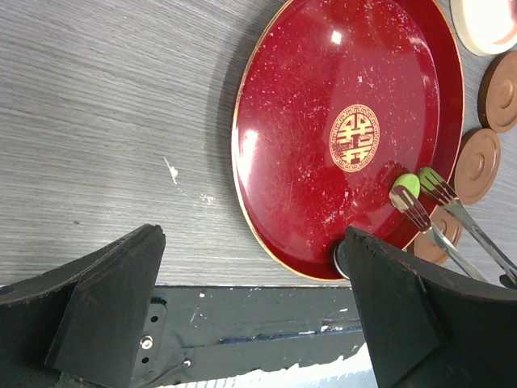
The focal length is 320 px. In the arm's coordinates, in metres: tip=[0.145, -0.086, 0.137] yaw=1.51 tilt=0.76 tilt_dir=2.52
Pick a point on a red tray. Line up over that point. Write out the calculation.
Red tray: pixel (349, 104)
Where the gripper would land: (181, 182)
Gap right in the picture ≈ 0.171 m
Gap up in the picture ≈ 0.065 m
Picture right, in the arm's axes = (cos(yaw), sin(yaw)) = (cos(1.51), sin(1.51)) = (0.061, 0.998)
Picture up, in the arm's axes = (-sin(yaw), cos(yaw)) = (-0.998, 0.061)
Move = gap right * picture right + gap up * picture up = 0.171 * (0.061, 0.998) + 0.065 * (-0.998, 0.061) = (-0.054, 0.175) m
Target = tip + move = (0.145, -0.086) + (-0.054, 0.175) = (0.091, 0.089) m
Distance to move = sqrt((-0.054)^2 + 0.175^2) = 0.183 m
Lined up to begin with (within 0.02 m)? 0.183 >= 0.02, so no
